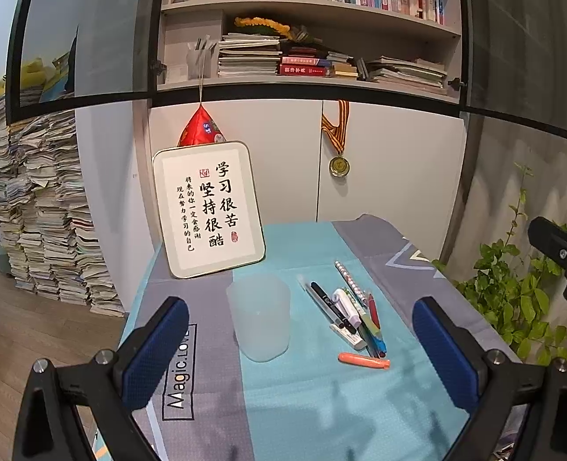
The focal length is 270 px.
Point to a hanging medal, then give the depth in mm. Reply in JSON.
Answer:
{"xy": [339, 165], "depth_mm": 778}

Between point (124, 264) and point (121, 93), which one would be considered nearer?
point (121, 93)

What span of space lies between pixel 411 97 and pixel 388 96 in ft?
0.293

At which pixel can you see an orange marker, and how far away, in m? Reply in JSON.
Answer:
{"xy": [363, 361], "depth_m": 0.308}

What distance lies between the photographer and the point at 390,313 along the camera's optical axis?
1.301 ft

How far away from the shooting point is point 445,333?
77 mm

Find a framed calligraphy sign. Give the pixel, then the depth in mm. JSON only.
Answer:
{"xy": [208, 209], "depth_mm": 493}

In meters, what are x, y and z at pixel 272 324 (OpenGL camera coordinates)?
(-0.015, -0.112, -0.307)

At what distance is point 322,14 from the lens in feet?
2.230

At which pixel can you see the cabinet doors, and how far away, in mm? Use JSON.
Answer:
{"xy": [391, 164], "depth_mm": 798}

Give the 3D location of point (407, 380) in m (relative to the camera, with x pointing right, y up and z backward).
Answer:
(0.155, -0.195, -0.281)

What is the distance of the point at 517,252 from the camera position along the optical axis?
1.671 feet

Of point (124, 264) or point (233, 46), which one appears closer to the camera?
point (233, 46)

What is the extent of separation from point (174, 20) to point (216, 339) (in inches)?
35.53

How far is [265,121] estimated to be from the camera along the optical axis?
28.36 inches

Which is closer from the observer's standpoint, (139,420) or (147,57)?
(139,420)

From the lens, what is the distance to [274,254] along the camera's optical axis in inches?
21.96

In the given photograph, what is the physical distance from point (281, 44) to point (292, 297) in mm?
776

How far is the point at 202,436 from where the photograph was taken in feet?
0.726

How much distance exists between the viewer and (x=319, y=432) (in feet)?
0.756

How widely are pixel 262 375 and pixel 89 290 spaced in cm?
111.4

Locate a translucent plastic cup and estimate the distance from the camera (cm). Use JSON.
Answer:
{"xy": [260, 317], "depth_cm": 29.4}
